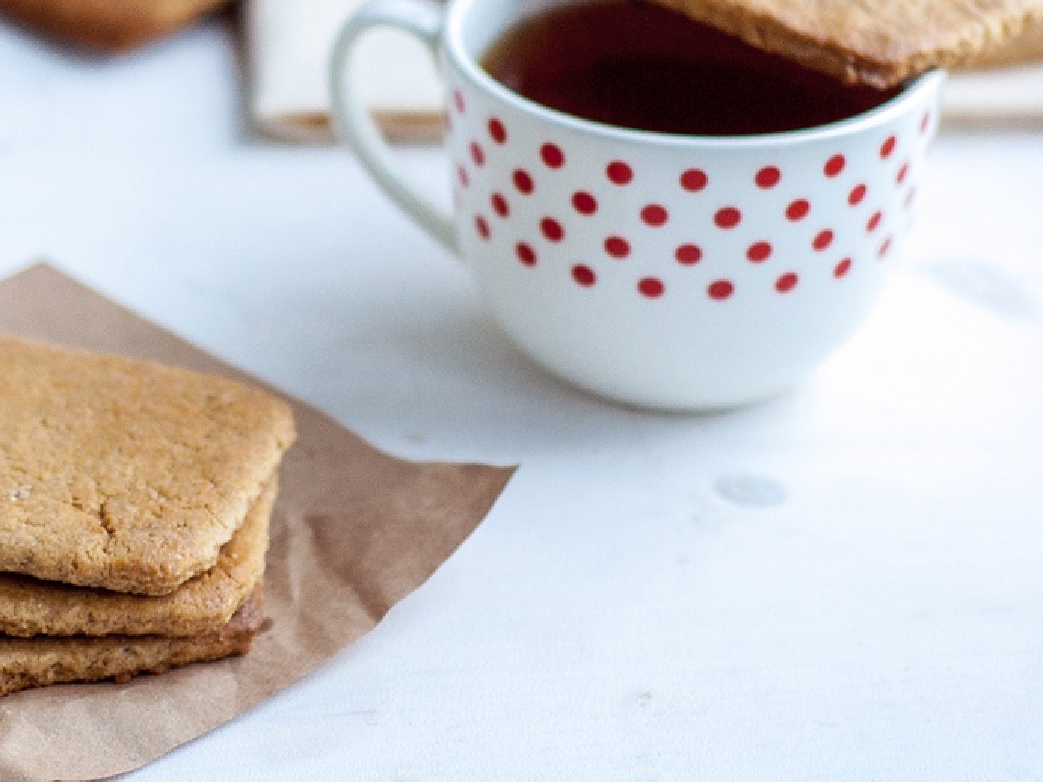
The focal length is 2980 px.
i need the depth for the brown parchment paper
Report lengths in inches. Return JSON.
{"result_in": 20.0}
Find the distance between the white polka dot teacup and the camera. Report lengths in inches. Return JSON.
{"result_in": 21.9}
Let me know the depth of point (x=642, y=378). Report lengths in inches. Return JSON.
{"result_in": 23.0}
Let me know whether point (x=343, y=548) is farther from the camera than 36 inches. Return JSON.
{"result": false}
